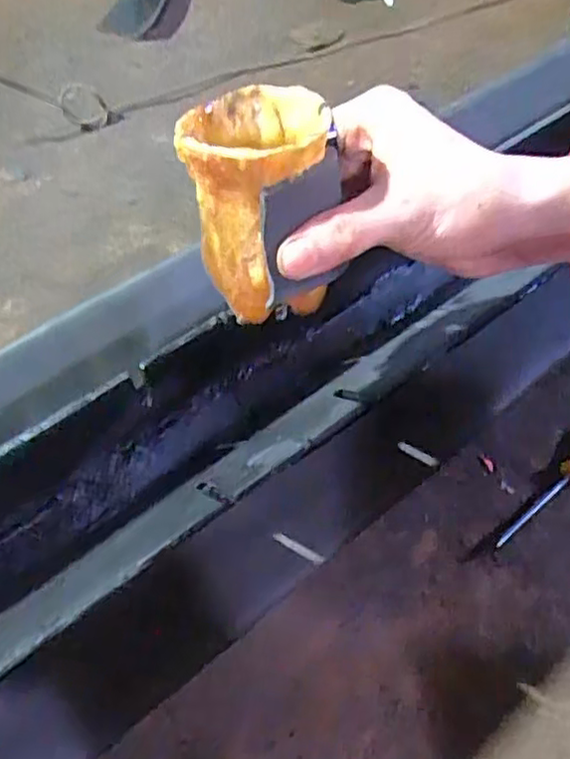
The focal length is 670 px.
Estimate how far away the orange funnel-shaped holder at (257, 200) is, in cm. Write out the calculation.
Edges: (257, 84), (257, 323)
Real size ~ 10.0 cm
Apparent size = 323 - 84 = 239 px
Depth = focal length * real size / apparent size = 670 * 10.0 / 239 = 28.0 cm
